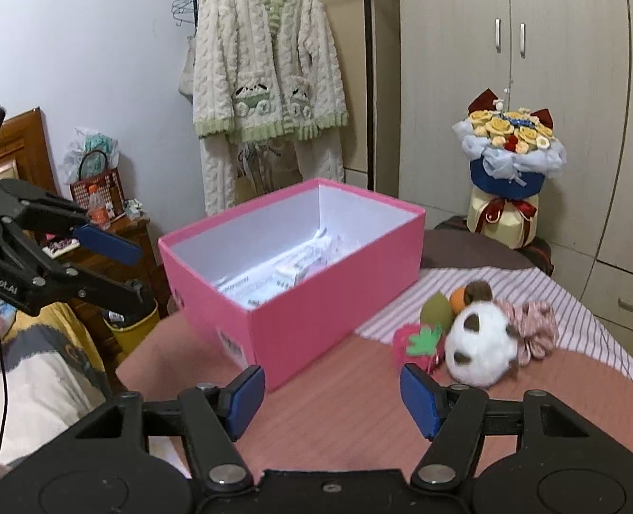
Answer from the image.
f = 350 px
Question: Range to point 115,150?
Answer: 129.4 cm.

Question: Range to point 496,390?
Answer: 31.7 cm.

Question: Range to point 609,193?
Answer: 72.9 cm.

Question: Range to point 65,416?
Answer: 56.7 cm.

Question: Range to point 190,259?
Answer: 45.1 cm.

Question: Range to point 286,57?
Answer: 108.2 cm.

